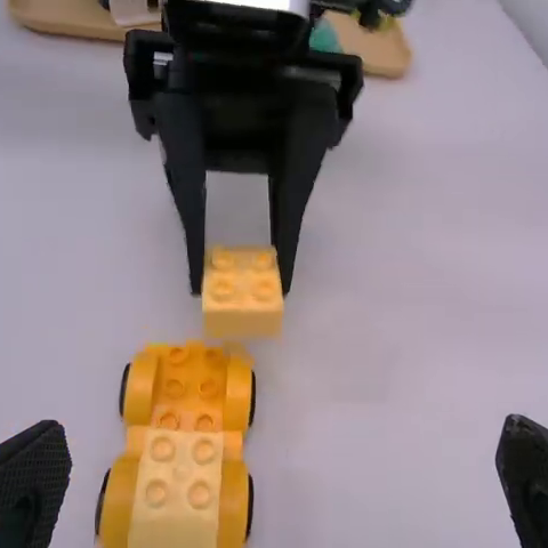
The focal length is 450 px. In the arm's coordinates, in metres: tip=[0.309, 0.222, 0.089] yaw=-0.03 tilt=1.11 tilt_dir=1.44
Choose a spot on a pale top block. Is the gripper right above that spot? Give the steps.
Pale top block: pixel (178, 484)
Going straight down, the gripper lands at: (233, 518)
Offset right in the picture ≈ -0.021 m
Offset up in the picture ≈ 0.010 m
Picture right, in the arm's axes = (cos(yaw), sin(yaw)) = (cos(-0.03), sin(-0.03)) = (1.000, -0.030)
Picture up, in the arm's axes = (-sin(yaw), cos(yaw)) = (0.030, 1.000)
Move = offset right * picture right + offset up * picture up = -0.021 * (1.000, -0.030) + 0.010 * (0.030, 1.000) = (-0.021, 0.011) m
Target = tip + move = (0.309, 0.222) + (-0.021, 0.011) = (0.288, 0.233) m
Distance to move = sqrt((-0.021)^2 + 0.011^2) = 0.024 m
Lined up (within 0.02 m)? 0.024 >= 0.02, so no
